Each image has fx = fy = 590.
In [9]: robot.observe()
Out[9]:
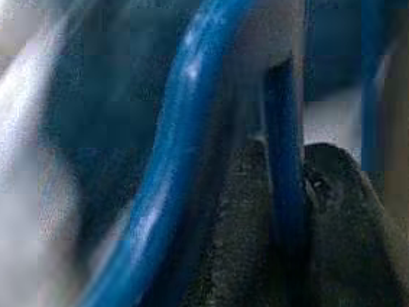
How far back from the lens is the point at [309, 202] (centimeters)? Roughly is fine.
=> Approximately 7 centimetres.
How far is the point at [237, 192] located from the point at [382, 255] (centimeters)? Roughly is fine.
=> Just about 2 centimetres.
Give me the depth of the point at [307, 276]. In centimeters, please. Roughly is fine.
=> Close to 7 centimetres.
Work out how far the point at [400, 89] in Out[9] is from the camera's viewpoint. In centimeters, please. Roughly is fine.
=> The depth is 26 centimetres.
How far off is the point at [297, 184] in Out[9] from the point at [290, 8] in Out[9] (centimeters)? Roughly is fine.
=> Just about 2 centimetres.
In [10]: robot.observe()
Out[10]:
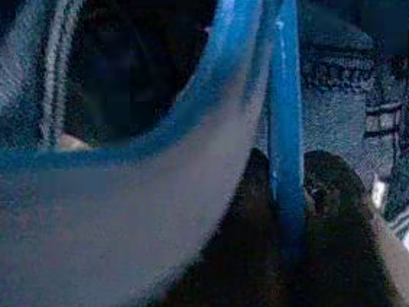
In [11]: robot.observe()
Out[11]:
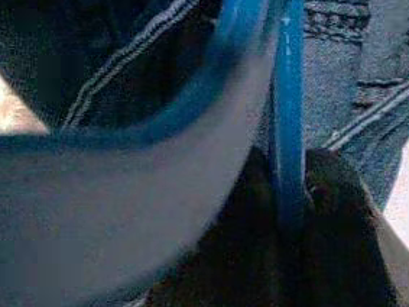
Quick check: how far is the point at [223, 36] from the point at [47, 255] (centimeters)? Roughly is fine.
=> roughly 3 centimetres
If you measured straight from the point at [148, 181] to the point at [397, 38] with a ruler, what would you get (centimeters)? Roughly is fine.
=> Estimated: 15 centimetres.
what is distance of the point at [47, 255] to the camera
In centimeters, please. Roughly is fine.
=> Maybe 5 centimetres.
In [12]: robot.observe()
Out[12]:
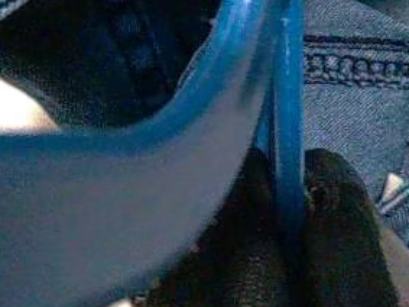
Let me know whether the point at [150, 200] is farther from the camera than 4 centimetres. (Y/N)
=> Y
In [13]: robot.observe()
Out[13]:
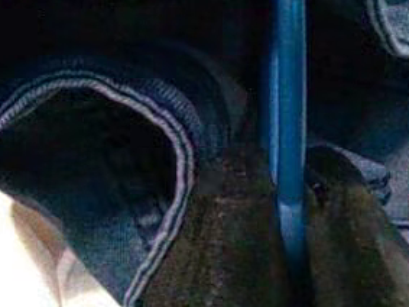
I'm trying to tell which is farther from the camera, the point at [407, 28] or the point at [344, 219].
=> I'd go with the point at [407, 28].
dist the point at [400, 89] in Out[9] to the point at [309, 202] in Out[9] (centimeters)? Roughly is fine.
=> About 20 centimetres apart.
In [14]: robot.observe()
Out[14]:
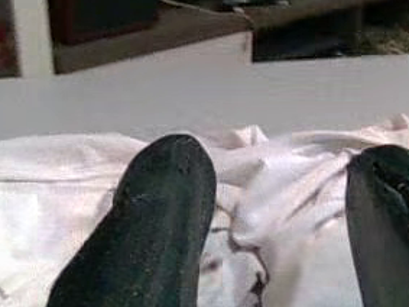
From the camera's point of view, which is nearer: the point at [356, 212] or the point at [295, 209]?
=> The point at [356, 212], it seems.
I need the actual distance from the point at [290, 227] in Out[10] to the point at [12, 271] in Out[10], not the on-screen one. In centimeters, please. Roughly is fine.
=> That's roughly 3 centimetres.
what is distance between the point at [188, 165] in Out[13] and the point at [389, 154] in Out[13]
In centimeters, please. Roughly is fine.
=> That's roughly 9 centimetres.
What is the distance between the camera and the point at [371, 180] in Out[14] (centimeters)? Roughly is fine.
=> About 8 centimetres.
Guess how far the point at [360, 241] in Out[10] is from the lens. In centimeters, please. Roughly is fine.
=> Around 7 centimetres.
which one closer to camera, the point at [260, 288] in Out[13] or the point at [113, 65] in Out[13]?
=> The nearer one is the point at [260, 288] in Out[13].
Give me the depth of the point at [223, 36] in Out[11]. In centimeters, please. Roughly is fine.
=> About 6 centimetres from the camera.
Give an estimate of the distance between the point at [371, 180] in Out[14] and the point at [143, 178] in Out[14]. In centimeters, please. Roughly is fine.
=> Looks like 3 centimetres.
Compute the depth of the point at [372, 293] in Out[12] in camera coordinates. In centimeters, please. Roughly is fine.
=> Roughly 6 centimetres from the viewpoint.
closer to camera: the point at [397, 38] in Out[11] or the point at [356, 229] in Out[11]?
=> Looks like the point at [356, 229] in Out[11].
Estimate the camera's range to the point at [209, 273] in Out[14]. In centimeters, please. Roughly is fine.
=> Close to 27 centimetres.
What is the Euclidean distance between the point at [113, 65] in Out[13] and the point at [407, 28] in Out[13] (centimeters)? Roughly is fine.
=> I get 6 centimetres.
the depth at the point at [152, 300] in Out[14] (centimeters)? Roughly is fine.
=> Depth: 7 centimetres.
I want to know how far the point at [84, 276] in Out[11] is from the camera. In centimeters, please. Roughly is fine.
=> I'd say 6 centimetres.
